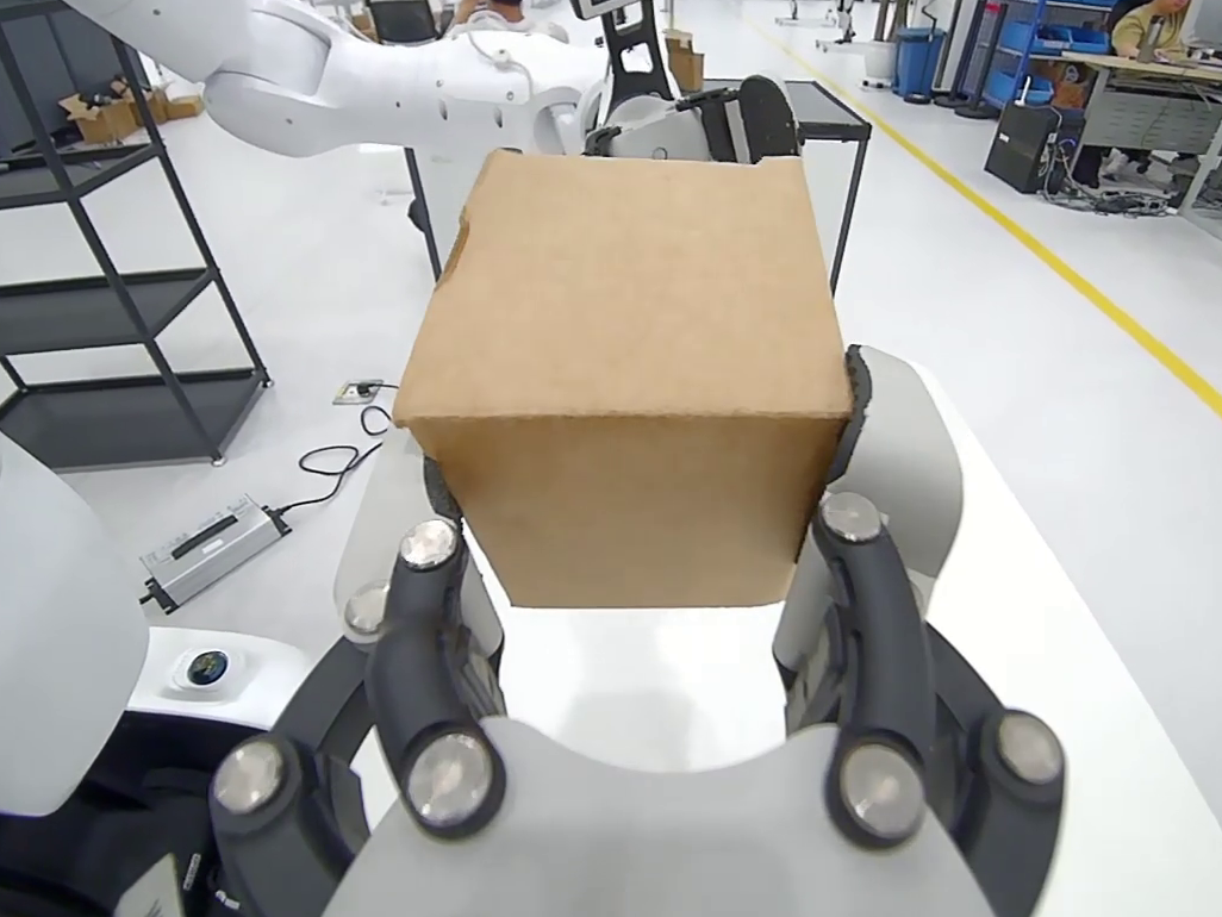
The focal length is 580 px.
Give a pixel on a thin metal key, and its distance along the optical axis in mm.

Not in frame.

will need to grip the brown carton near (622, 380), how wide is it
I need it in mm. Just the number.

78

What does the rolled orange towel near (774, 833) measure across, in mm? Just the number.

Can't see any rolled orange towel.

